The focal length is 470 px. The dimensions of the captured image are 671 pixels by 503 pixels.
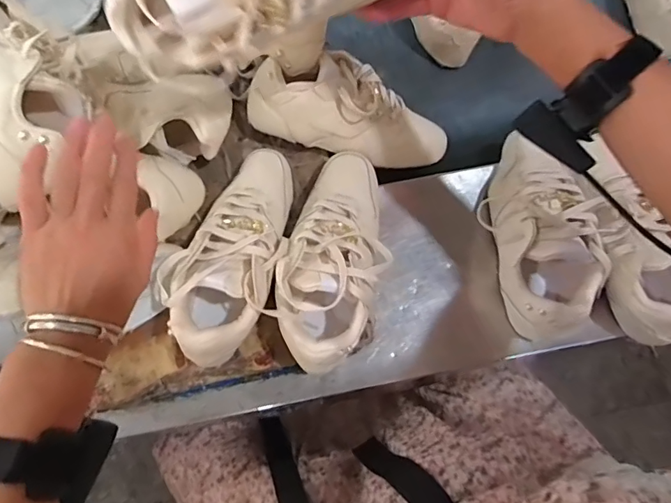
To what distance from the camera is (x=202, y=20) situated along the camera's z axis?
1.147ft

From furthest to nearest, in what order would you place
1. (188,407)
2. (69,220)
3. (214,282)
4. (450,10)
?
(188,407)
(214,282)
(450,10)
(69,220)

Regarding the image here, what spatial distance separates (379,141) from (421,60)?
0.22 meters

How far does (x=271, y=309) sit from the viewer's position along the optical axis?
47.9cm

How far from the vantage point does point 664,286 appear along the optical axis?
57.0 cm

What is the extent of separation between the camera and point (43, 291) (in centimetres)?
30.1

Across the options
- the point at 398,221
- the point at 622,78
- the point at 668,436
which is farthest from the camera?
the point at 668,436

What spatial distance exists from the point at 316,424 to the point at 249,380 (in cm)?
23.5

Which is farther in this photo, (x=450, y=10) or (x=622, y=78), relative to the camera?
(x=450, y=10)

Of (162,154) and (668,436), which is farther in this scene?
(668,436)

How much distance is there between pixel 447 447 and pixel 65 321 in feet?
1.19

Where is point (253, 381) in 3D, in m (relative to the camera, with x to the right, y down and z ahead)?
(-0.093, 0.146, 0.526)

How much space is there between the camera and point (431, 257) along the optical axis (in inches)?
23.12

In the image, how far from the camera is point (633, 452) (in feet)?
4.52

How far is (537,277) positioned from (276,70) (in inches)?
15.46

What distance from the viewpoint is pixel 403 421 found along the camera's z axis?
58.7 centimetres

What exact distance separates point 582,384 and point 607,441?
18.5 cm

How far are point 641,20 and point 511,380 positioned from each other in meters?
0.58

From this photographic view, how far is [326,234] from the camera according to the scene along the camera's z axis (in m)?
0.50

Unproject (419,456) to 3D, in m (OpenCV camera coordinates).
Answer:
(0.083, 0.204, 0.473)

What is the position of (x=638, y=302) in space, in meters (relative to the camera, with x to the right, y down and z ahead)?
(0.321, 0.055, 0.518)

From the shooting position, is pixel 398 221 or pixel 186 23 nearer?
pixel 186 23

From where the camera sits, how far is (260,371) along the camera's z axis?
20.46 inches
